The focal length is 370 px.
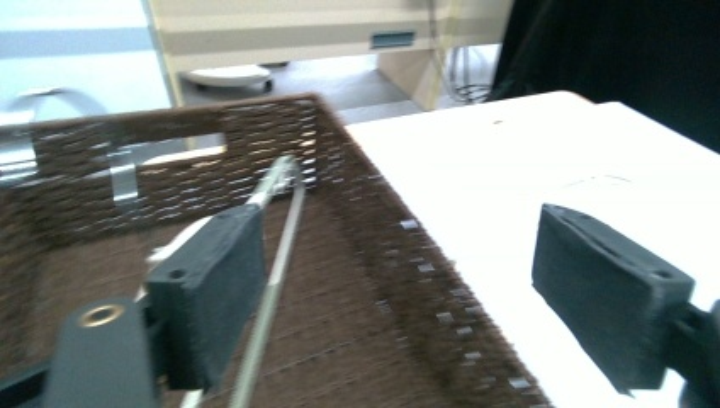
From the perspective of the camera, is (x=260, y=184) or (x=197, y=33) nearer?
(x=260, y=184)

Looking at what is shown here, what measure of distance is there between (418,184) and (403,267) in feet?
0.700

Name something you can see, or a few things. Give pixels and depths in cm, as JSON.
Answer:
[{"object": "pale bar", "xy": [274, 281], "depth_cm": 32.0}]

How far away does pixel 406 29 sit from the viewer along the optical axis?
158.4 cm

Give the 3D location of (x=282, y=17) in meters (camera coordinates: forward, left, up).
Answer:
(1.355, 0.287, 0.687)

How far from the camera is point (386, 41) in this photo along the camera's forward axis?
1.583 m

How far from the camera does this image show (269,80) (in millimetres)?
1973

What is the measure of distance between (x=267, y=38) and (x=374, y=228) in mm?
1316

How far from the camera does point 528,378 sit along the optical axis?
15.7 cm

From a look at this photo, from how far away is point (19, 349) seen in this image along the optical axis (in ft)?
0.835

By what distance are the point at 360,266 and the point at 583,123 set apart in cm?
49.6

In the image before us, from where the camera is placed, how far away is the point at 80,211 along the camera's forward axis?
0.320 meters

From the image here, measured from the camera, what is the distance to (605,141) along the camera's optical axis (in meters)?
0.566

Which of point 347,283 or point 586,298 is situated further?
point 347,283

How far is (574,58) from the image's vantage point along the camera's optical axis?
1332 millimetres

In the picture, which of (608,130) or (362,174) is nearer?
(362,174)

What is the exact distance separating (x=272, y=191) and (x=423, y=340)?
22.1 cm

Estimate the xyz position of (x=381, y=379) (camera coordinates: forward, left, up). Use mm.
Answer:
(263, -15, -126)
